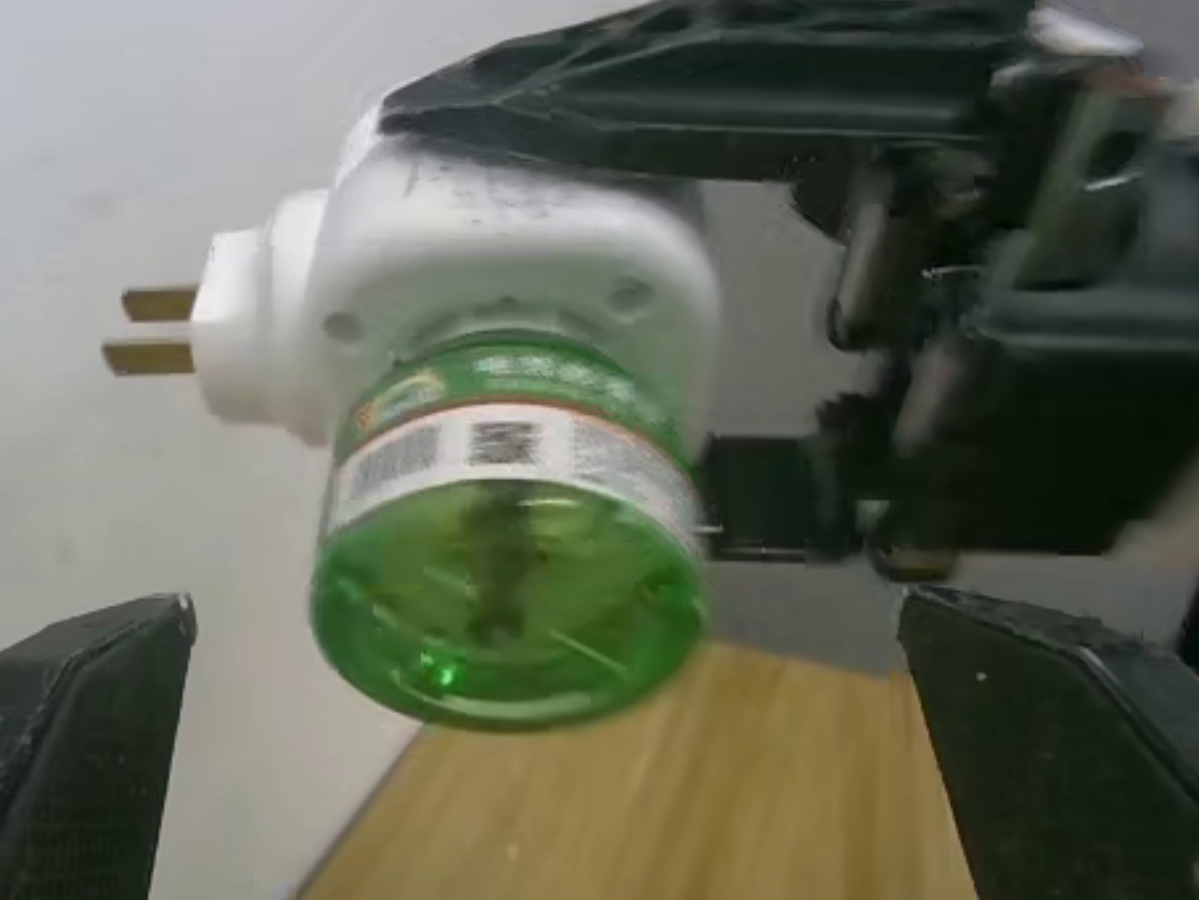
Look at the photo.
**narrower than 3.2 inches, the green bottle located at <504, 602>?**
yes

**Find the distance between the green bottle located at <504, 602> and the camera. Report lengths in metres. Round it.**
Approximately 0.10 metres.

